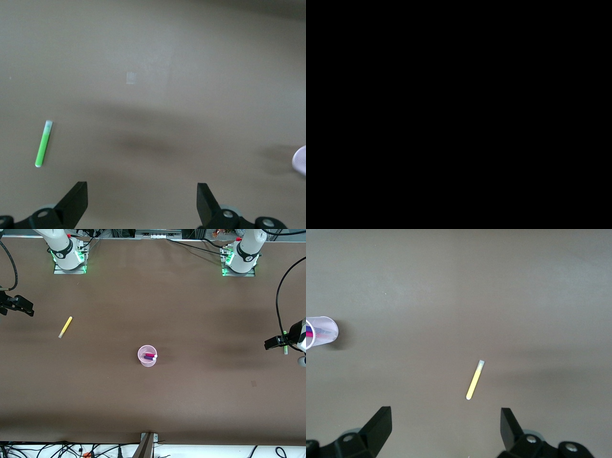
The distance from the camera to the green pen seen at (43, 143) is 49.4 cm.
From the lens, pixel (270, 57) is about 47.2 cm away.
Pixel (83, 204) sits 14.4 cm from the camera.
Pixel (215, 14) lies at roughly 45.1 cm from the camera.
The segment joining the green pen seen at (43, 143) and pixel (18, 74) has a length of 18.8 cm.
